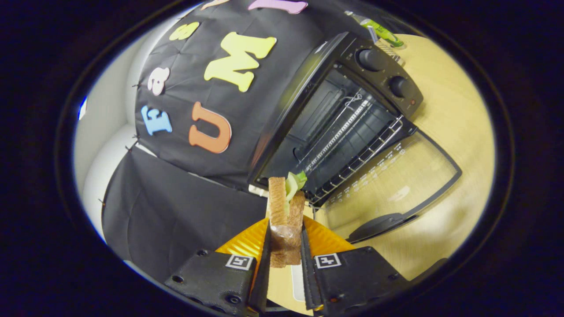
viewer distance to pixel (387,86): 0.13 metres.
pixel (171,163) observed depth: 0.83 metres.
distance camera to pixel (317,248): 0.08 metres.
pixel (198,154) distance from viewpoint: 0.79 metres.
